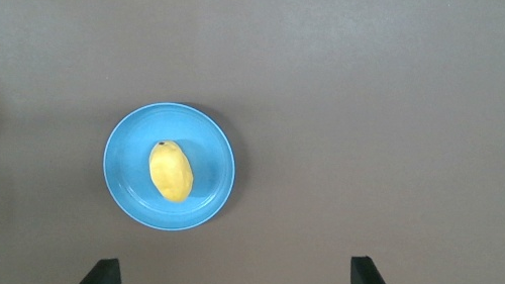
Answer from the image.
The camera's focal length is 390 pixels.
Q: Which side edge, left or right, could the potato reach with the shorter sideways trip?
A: left
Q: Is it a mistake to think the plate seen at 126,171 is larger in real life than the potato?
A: no
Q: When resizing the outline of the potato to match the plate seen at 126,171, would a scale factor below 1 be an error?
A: yes
